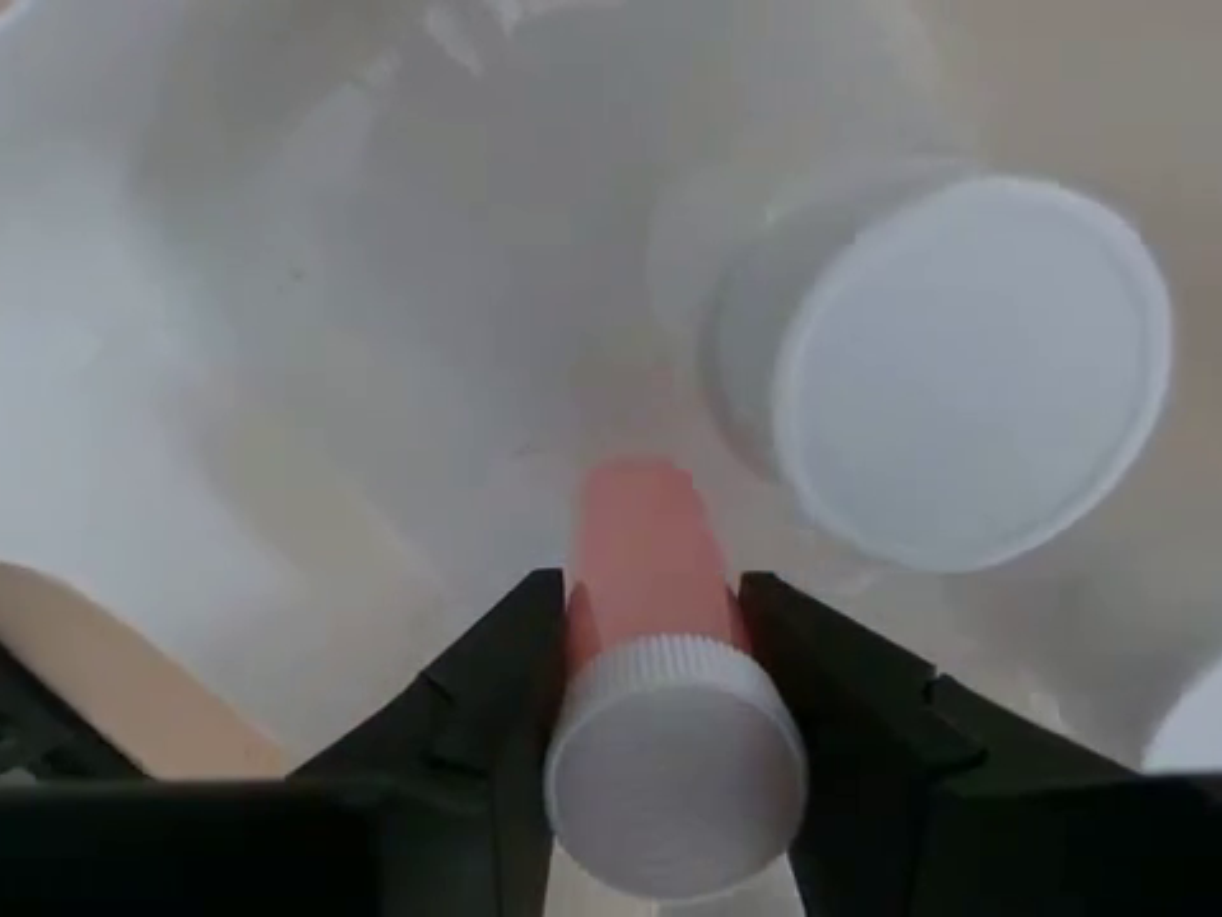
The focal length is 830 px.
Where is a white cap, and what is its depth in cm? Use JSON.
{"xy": [678, 760], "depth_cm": 7.4}
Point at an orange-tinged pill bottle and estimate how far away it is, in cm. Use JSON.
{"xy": [650, 574], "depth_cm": 9.6}
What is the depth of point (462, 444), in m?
0.151
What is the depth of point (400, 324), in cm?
14.2
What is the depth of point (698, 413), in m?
0.151
